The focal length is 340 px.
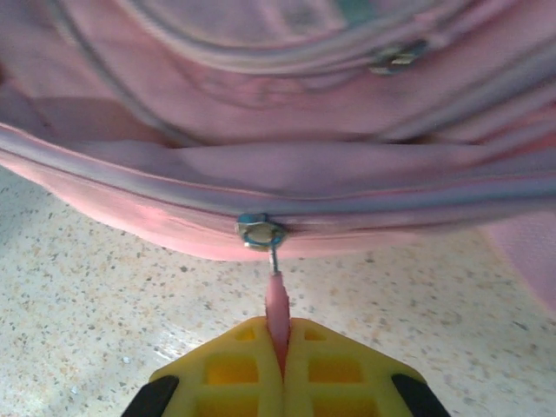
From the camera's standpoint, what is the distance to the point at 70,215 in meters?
0.21

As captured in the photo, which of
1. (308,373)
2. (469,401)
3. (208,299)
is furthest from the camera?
(208,299)

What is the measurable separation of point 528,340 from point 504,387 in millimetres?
22

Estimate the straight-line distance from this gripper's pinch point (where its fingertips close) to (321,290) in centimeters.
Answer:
7.3

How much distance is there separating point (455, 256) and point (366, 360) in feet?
0.33

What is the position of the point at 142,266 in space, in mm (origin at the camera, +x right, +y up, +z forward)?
(-78, -31, 193)

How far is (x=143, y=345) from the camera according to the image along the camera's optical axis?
18.8cm

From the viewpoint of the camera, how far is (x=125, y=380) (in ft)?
0.62

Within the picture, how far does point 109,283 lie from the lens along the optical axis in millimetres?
198

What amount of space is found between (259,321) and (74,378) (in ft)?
0.58

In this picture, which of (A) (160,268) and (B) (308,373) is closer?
(B) (308,373)

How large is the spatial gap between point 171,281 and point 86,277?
60mm

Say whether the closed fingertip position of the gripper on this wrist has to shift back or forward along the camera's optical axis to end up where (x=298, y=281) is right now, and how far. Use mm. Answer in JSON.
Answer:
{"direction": "forward", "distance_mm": 74}

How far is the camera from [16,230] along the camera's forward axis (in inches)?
8.80

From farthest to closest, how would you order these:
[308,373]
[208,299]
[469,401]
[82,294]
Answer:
[82,294], [208,299], [469,401], [308,373]

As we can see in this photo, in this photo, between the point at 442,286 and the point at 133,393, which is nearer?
the point at 442,286

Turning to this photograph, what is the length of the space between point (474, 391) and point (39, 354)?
0.787 feet

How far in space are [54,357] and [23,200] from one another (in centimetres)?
10.4

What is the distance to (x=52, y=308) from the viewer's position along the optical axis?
0.21 meters

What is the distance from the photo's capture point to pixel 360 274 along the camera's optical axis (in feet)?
0.52

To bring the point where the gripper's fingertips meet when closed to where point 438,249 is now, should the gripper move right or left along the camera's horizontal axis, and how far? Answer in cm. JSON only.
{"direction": "right", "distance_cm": 6.9}

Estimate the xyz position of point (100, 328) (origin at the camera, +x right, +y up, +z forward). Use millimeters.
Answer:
(-105, -68, 197)

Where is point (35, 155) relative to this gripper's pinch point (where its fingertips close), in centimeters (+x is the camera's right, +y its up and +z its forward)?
(-7.4, 5.2, 0.7)

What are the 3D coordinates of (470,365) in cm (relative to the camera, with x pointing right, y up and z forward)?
(8.1, -6.5, 14.2)

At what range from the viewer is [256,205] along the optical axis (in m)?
0.09

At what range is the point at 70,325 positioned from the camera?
0.667 ft
